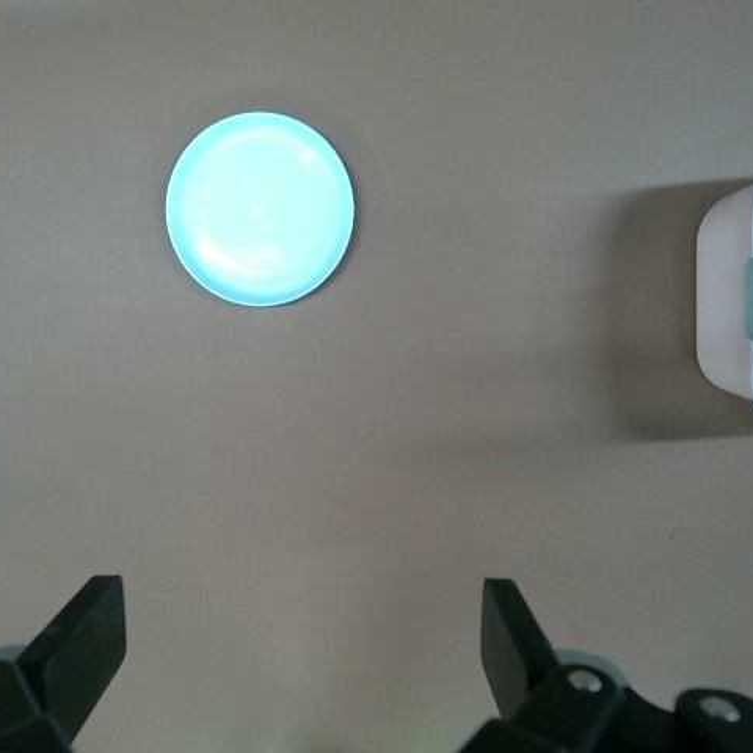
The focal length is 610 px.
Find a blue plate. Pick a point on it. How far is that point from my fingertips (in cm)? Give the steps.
Where the fingertips would meet: pixel (302, 613), depth ≈ 16.4 cm
Blue plate: pixel (261, 192), depth ≈ 60.5 cm
Forward = object depth − fingertip depth = 60.5 − 16.4 = 44.1 cm
Right of the fingertips ≈ -6.9 cm
Down from the fingertips ≈ -25.3 cm
Total distance = √(forward² + right² + down²) = √(44.1² + (-6.9)² + (-25.3)²) = 51.3 cm
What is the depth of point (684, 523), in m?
0.642
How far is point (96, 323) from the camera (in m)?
0.633
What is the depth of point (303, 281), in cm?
61.1
